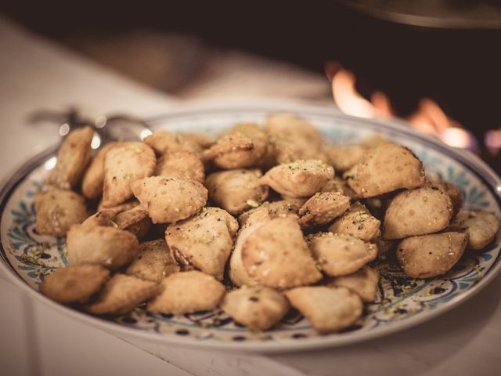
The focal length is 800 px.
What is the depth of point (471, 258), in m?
0.68
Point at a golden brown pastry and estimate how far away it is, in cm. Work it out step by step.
Position in the image: (386, 171)
Opposite edges: (347, 178), (422, 164)
Size in pixels = √((422 - 347)² + (178 - 164)²) = 76 px
Real size ≈ 6.7 cm
Distance = focal length · real size / size in pixels = 800 · 6.7 / 76 = 70.5 cm
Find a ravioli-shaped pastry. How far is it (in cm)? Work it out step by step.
Position in the image: (187, 294)
Opposite edges: (146, 305), (224, 286)
Size in pixels = √((224 - 146)² + (305 - 286)²) = 80 px
Real size ≈ 6.2 cm
Distance = focal length · real size / size in pixels = 800 · 6.2 / 80 = 62.0 cm
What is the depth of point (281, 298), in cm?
61.2
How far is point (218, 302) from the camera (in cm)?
62.2
